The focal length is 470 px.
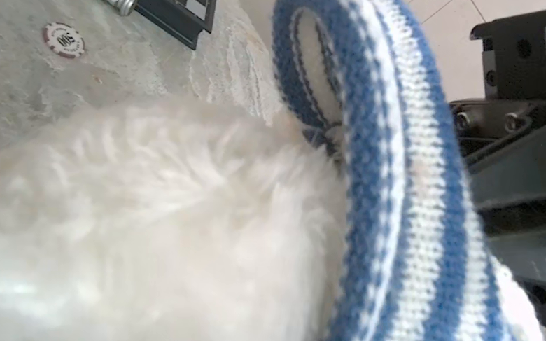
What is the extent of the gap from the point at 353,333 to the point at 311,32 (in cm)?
5.5

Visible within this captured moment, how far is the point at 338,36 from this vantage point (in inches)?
3.32

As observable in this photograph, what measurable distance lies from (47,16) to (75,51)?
4.5cm

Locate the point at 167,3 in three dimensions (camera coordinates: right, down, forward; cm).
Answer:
(-13.1, -19.9, 59.7)

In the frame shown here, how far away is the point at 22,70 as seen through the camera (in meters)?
0.458

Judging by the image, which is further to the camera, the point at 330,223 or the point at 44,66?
the point at 44,66

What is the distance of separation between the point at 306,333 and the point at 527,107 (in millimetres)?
97

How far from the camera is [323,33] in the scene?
0.299ft

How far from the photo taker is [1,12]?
470mm

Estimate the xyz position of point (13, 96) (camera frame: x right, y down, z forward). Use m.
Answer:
(-0.227, -0.064, 0.442)

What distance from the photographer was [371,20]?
8.2cm

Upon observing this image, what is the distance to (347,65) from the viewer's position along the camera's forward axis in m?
0.083

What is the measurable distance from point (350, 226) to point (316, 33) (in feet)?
0.126

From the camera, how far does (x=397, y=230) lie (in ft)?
0.266

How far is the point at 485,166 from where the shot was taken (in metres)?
0.118

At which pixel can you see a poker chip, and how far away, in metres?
(62, 37), 0.504 metres

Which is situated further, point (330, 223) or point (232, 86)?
point (232, 86)
